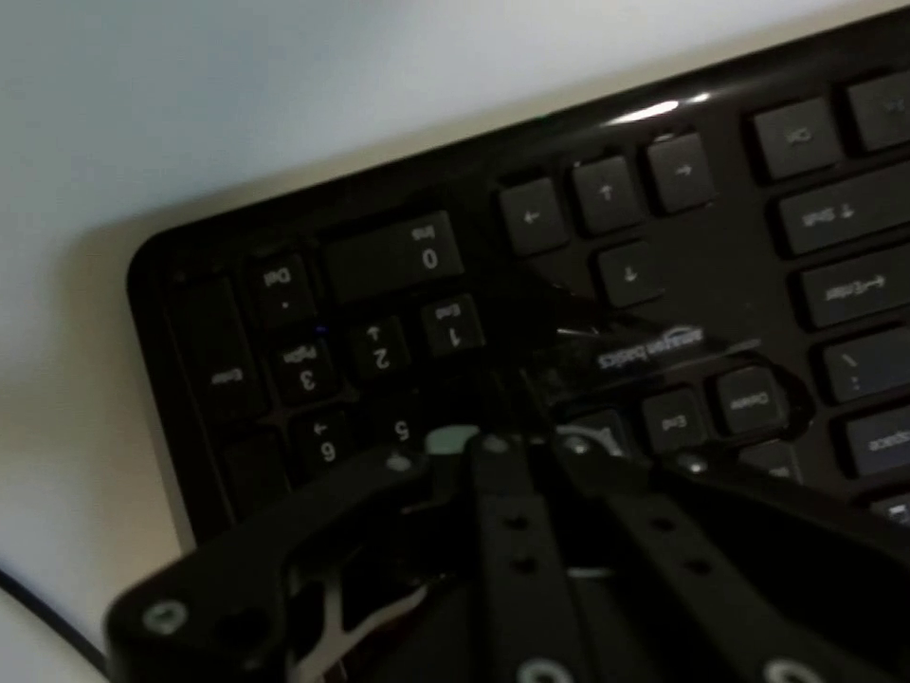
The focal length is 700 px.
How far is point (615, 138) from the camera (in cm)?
17.3
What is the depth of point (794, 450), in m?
0.172
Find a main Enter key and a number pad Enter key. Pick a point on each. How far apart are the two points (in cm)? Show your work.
Main Enter key: pixel (880, 283), depth ≈ 17.0 cm
Number pad Enter key: pixel (221, 350), depth ≈ 17.4 cm
Difference across the image ≈ 16.3 cm
Depth difference = 17.4 − 17.0 = 0.4 cm
Total distance = √(difference across the image² + depth difference²) = √(16.3² + 0.4²) = 16.3 cm
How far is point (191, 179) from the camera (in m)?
0.189
